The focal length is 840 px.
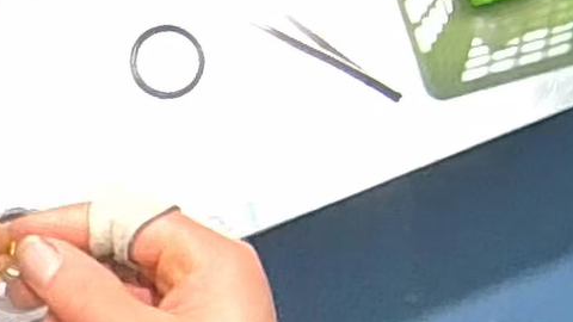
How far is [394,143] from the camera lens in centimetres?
47.5

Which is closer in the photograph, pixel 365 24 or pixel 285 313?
pixel 365 24

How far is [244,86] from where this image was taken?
0.475 m

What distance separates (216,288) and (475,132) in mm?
248

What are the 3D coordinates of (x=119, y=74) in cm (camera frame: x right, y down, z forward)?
(-9.4, -4.9, 47.1)

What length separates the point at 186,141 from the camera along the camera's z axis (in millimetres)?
468

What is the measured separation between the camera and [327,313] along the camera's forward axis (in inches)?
46.75

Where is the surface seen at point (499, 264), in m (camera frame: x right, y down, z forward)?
(0.307, 0.149, 1.217)

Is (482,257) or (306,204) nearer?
(306,204)

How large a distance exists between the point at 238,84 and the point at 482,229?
0.823 m

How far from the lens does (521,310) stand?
3.970ft

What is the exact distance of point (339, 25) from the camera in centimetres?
49.0

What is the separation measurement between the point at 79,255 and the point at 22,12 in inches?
9.08

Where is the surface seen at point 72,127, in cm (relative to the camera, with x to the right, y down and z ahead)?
(-11.9, -1.9, 46.4)

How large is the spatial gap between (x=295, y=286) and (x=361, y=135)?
736 mm

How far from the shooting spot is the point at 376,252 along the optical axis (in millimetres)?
1209

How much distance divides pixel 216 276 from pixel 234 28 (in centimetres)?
22.9

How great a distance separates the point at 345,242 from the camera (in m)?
1.203

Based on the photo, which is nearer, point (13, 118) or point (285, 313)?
point (13, 118)

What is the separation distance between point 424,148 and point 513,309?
2.640 ft

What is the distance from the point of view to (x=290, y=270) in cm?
118.5
